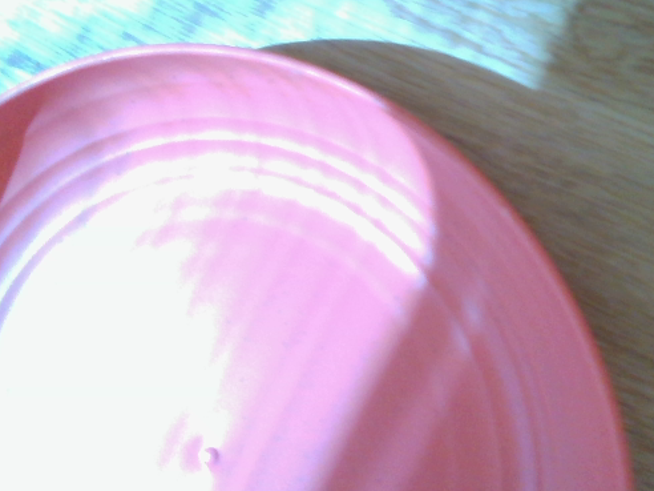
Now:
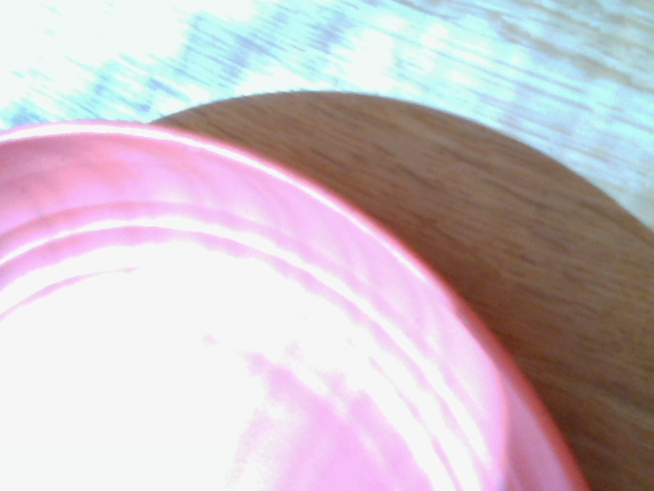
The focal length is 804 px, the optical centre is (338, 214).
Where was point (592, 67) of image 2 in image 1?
[455, 38]
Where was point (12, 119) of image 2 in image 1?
[7, 60]
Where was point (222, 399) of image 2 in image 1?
[168, 283]
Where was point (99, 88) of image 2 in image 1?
[81, 37]
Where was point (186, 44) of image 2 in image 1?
[154, 7]
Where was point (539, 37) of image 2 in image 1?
[419, 15]
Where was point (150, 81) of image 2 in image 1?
[124, 34]
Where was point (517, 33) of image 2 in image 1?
[404, 12]
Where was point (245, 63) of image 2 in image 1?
[200, 23]
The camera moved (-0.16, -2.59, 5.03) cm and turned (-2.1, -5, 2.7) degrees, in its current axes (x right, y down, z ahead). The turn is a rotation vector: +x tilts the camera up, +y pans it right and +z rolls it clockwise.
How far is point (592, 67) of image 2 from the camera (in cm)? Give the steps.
Match in image 1: (455, 38)
Lens distortion: small
Corrected for the turn = (455, 38) rotated by (2.1, 5, -2.7) degrees = (520, -3)
Disparity in x = 520 - 592 = -72 px
Pixels from centre = 520 - 338 = 182 px
Depth = (focal length * move right - pixels from centre * move ahead) / disparity = (804 * (-0.16) - 182 * 5.03) / (-72) = (-128.64 - 915.46) / (-72) = -1044.1 / (-72) = 14.5 cm
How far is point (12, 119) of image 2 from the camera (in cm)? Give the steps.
Match in image 1: (7, 60)
Lens distortion: small
Corrected for the turn = (7, 60) rotated by (2.1, 5, -2.7) degrees = (77, 48)
Disparity in y = 48 - 119 = -71 px
Pixels from centre = 48 - 214 = -166 px
Depth = (focal length * move down - pixels from centre * move ahead) / disparity = (804 * (-2.59) - (-166) * 5.03) / (-71) = (-2082.36 - (-834.98)) / (-71) = -1247.38 / (-71) = 17.6 cm
